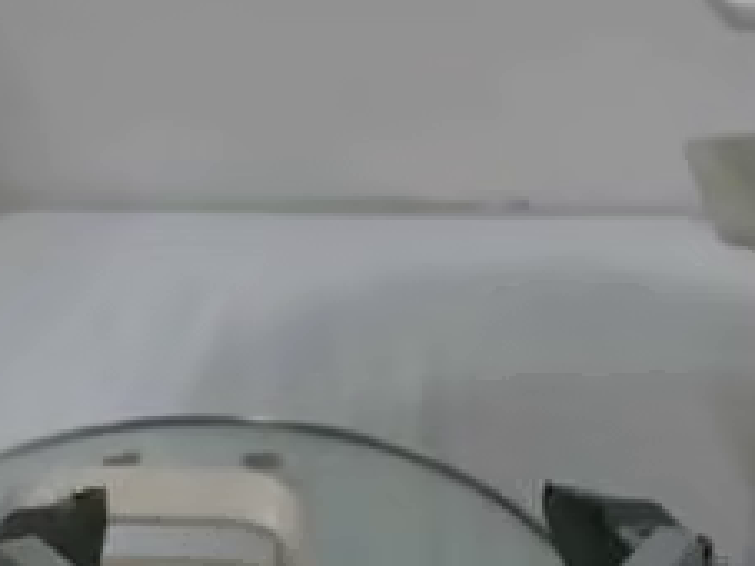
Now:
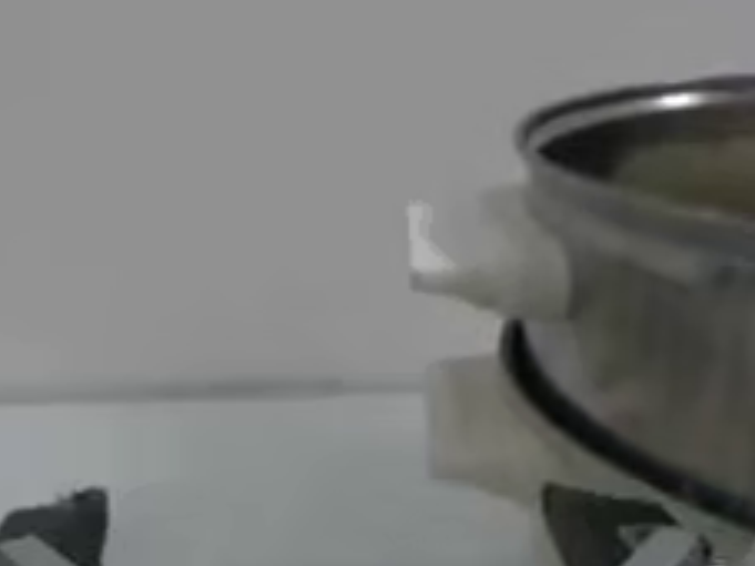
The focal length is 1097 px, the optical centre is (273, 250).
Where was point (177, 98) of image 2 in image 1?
out of view
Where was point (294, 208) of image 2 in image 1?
[490, 14]
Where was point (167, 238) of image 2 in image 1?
[354, 43]
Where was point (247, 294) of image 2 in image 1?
[434, 106]
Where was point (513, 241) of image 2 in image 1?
out of view
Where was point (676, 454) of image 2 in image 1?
out of view
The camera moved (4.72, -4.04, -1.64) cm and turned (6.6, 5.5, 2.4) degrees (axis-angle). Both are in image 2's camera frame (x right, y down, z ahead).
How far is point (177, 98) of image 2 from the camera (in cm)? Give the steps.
Match in image 1: out of view, so can't triangulate
Estimated depth ≈ 66.5 cm
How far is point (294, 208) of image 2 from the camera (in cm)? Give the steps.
Match in image 1: (490, 14)
Lens distortion: small
With the camera's turn undone = (490, 14) rotated by (-6.6, -5.5, -2.4) degrees = (372, 140)
Shift in x = 372 - 294 = 78 px
Pixels from centre = 372 - 273 = 99 px
Depth = (focal length * move right - pixels from centre * move ahead) / shift = (1097 * 4.72 - 99 * (-1.64)) / 78 = (5177.84 - (-162.36)) / 78 = 5340.2 / 78 = 68.5 cm
